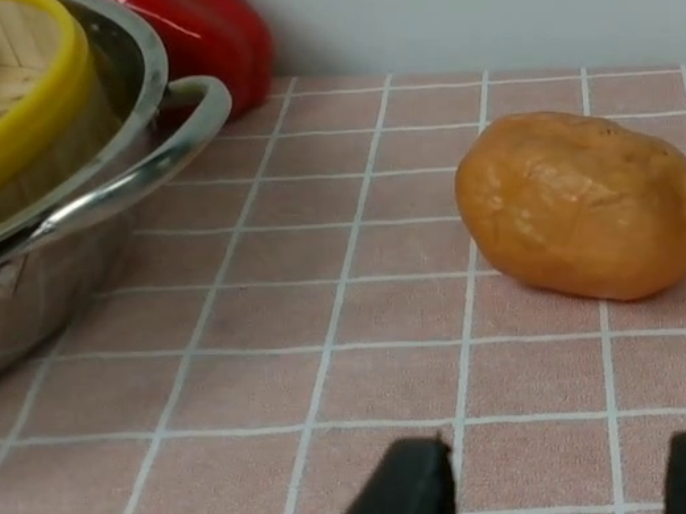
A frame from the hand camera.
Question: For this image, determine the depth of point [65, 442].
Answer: 39.8 cm

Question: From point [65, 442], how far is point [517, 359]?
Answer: 14.6 cm

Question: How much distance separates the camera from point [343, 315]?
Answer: 42.9 cm

